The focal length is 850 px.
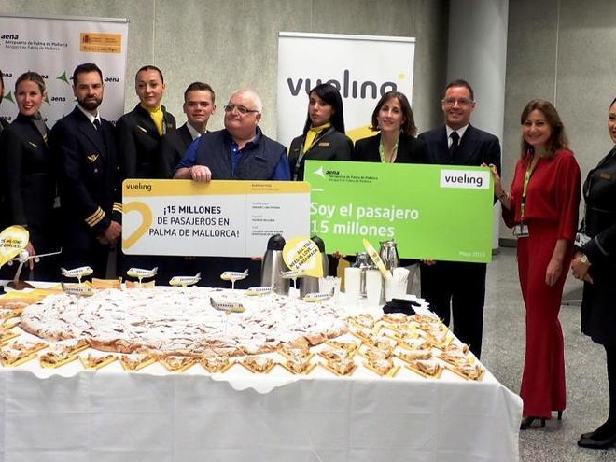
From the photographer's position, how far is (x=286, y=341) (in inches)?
104

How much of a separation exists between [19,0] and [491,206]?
12.8 ft

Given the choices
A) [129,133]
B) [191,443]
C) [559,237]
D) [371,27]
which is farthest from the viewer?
[371,27]

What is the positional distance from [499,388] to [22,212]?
311 centimetres

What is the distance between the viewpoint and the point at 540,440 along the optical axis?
3884mm

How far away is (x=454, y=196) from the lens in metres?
3.95

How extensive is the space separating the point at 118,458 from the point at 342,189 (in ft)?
6.32

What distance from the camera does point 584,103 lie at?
11303mm

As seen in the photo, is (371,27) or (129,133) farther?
(371,27)

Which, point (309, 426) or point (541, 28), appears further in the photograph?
point (541, 28)

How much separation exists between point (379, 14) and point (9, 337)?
7.52m

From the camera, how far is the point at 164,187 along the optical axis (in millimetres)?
3853

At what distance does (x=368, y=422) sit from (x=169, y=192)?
6.01 feet

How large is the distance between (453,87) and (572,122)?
758cm

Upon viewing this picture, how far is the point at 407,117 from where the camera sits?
432cm

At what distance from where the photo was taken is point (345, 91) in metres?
5.90

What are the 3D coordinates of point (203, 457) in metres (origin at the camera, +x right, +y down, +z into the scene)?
(-0.29, 0.63, 2.33)

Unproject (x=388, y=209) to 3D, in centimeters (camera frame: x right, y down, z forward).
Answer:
(37, -10, 393)

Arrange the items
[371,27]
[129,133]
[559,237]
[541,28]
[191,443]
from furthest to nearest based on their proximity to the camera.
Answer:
[541,28], [371,27], [129,133], [559,237], [191,443]

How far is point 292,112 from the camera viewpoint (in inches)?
230

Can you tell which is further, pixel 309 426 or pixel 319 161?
pixel 319 161

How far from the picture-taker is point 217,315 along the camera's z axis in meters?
2.82

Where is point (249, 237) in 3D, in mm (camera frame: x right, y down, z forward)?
(-266, 30, 3855)
